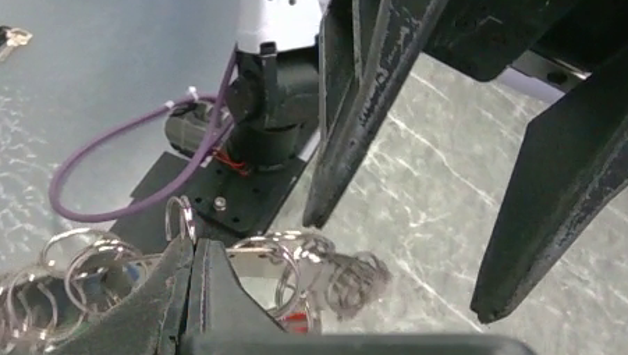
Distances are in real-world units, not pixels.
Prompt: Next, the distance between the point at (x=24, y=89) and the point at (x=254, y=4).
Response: 292 millimeters

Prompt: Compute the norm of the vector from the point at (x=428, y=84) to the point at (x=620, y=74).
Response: 588 millimeters

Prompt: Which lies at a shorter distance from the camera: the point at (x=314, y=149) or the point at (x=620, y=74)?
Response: the point at (x=620, y=74)

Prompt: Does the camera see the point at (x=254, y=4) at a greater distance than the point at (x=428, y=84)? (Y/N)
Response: N

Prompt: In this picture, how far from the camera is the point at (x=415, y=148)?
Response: 673 millimeters

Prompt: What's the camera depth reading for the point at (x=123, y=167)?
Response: 569 millimeters

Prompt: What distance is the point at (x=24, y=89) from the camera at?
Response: 603 millimeters

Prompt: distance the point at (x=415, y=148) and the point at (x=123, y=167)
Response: 311 millimeters

